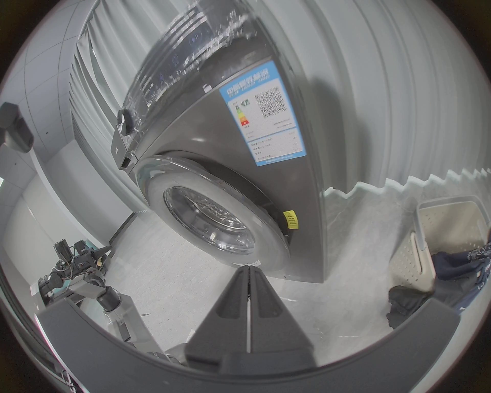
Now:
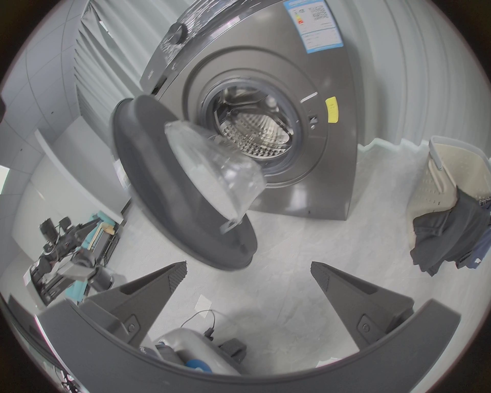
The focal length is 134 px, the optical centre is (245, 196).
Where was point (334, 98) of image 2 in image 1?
[292, 211]
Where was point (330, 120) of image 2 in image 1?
[290, 227]
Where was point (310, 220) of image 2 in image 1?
[288, 281]
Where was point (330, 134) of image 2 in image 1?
[292, 235]
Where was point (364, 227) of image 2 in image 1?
[342, 288]
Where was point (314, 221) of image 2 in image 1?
[292, 281]
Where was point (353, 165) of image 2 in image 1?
[320, 256]
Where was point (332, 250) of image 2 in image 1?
[307, 312]
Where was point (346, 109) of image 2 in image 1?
[308, 219]
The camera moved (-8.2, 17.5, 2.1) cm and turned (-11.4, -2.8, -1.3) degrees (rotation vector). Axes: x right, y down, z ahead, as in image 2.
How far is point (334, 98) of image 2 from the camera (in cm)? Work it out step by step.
In image 1: (292, 211)
Lens distortion: too large to triangulate
Estimated depth ≈ 19.5 cm
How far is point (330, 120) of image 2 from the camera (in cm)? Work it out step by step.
In image 1: (290, 227)
Lens distortion: too large to triangulate
Estimated depth ≈ 23.6 cm
